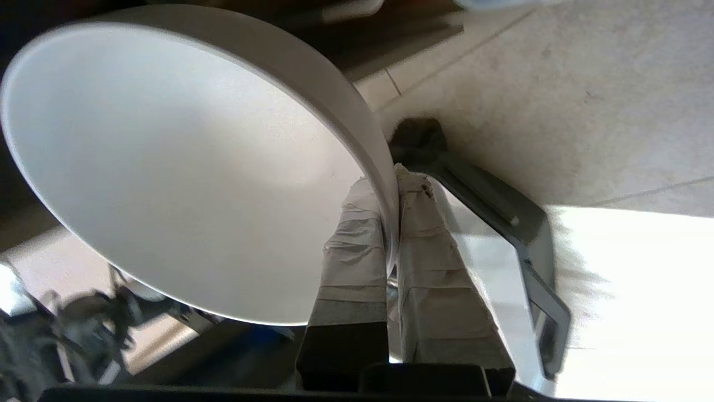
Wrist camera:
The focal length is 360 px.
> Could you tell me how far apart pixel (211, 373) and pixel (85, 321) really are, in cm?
about 28.4 cm
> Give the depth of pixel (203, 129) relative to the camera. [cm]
about 16.8 cm
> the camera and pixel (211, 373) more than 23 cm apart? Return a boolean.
true
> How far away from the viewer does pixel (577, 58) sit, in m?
about 0.522 m
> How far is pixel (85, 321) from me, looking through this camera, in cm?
about 52.1 cm
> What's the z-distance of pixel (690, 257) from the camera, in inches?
about 22.0 in
